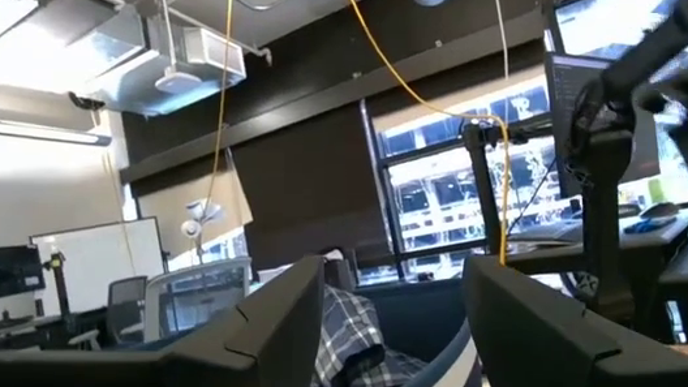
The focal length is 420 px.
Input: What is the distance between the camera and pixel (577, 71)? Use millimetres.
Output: 1078 mm or so.
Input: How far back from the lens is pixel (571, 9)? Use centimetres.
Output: Pixel (571, 9) sits about 284.4 cm away.
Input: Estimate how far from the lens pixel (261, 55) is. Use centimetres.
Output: Maybe 365.8 cm.
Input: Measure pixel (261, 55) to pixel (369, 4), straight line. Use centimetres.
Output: About 101.5 cm, straight-line.
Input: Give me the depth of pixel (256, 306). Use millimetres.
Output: Close to 75 mm.
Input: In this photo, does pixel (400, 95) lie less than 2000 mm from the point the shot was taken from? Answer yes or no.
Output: no
